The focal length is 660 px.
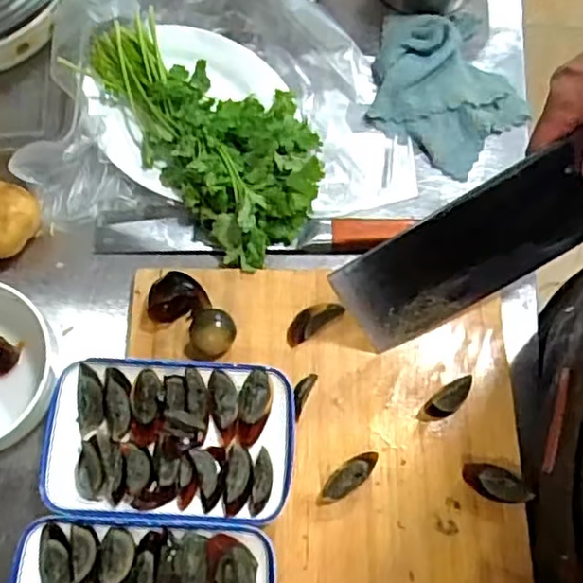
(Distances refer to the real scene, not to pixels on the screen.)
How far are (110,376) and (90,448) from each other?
5.7cm

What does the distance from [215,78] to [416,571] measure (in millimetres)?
489

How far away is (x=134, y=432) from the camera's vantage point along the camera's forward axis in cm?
51.8

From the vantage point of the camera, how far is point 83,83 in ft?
2.10

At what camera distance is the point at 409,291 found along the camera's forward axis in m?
0.52

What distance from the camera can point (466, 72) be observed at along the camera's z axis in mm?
659

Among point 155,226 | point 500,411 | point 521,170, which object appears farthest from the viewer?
point 155,226

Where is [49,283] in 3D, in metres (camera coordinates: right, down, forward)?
(-0.225, -0.008, 0.610)

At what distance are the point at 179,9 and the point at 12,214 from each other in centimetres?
29.5

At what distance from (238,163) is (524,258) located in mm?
257

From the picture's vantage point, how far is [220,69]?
666 millimetres

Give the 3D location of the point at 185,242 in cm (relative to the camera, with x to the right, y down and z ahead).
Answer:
(-9.8, -4.5, 61.2)

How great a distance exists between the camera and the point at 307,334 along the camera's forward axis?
21.96 inches

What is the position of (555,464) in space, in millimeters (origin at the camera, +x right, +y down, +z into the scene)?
(167, 110, 426)

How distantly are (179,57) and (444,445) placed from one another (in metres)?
0.46

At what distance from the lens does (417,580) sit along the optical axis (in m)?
0.50

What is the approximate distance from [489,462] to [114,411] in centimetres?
29.9

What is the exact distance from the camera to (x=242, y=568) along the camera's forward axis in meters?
0.48

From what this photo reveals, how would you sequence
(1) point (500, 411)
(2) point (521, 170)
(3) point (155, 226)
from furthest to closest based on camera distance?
1. (3) point (155, 226)
2. (1) point (500, 411)
3. (2) point (521, 170)

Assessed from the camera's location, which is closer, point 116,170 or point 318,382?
point 318,382

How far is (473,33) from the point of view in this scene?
2.265 feet

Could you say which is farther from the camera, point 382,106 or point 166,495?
point 382,106
